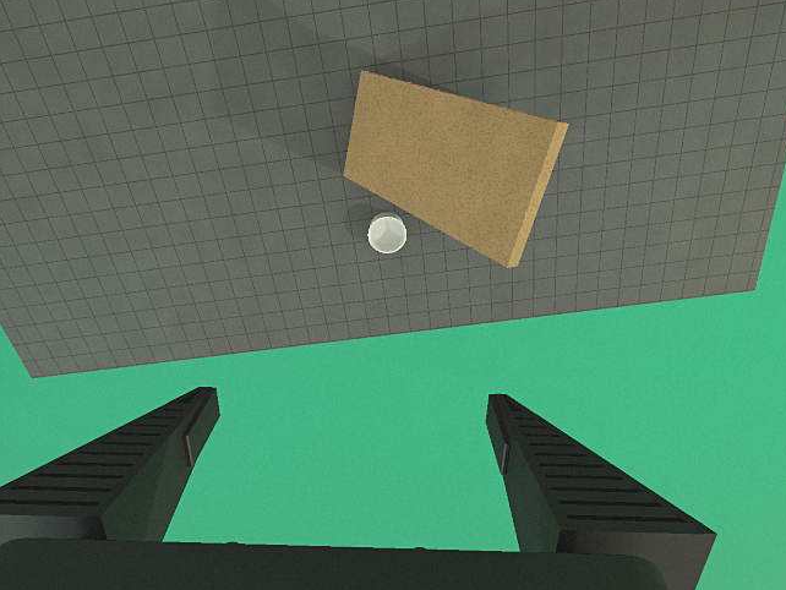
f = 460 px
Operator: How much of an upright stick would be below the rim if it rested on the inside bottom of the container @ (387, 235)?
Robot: 18 mm
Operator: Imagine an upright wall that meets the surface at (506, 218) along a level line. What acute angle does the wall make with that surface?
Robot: 37°
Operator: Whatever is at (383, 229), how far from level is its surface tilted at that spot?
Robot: 0°
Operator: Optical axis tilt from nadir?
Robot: 28°
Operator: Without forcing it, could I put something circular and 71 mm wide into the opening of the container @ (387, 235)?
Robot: No
